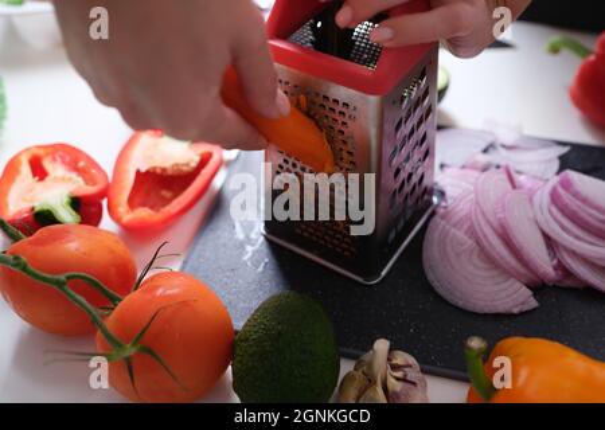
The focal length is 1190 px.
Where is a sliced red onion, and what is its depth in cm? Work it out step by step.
Pixel: (469, 274)
Endpoints: (425, 241), (520, 312)
Size in pixels = sqrt((520 - 425)^2 + (312 - 241)^2) = 119 px
Real size ≈ 7.2 cm
Depth = focal length * real size / size in pixels = 1190 * 7.2 / 119 = 72.0 cm
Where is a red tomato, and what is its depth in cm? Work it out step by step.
Pixel: (171, 339)
Endpoints: (143, 401), (198, 281)
Size in pixels = sqrt((198 - 143)^2 + (401 - 281)^2) = 132 px
Real size ≈ 7.1 cm
Depth = focal length * real size / size in pixels = 1190 * 7.1 / 132 = 64.0 cm
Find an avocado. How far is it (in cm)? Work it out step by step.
Pixel: (287, 354)
Endpoints: (262, 402), (312, 300)
Size in pixels = sqrt((312 - 262)^2 + (402 - 300)^2) = 114 px
Real size ≈ 6.1 cm
Depth = focal length * real size / size in pixels = 1190 * 6.1 / 114 = 63.7 cm
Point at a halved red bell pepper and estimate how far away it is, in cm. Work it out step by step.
Pixel: (159, 179)
Endpoints: (109, 211), (214, 145)
Size in pixels = sqrt((214 - 109)^2 + (211 - 145)^2) = 124 px
Real size ≈ 8.1 cm
Depth = focal length * real size / size in pixels = 1190 * 8.1 / 124 = 77.7 cm
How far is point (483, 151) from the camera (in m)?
0.818
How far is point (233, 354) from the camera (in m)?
0.656
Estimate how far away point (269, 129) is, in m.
0.635
